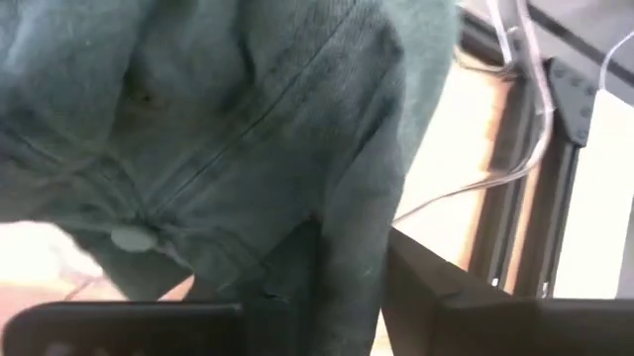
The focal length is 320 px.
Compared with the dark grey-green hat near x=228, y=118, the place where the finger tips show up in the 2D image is lower.
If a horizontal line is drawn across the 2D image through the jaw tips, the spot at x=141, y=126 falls above it.
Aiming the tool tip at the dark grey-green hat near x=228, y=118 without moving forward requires 3.8cm left and 3.8cm up.
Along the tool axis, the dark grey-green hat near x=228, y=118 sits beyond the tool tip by 0.7cm.
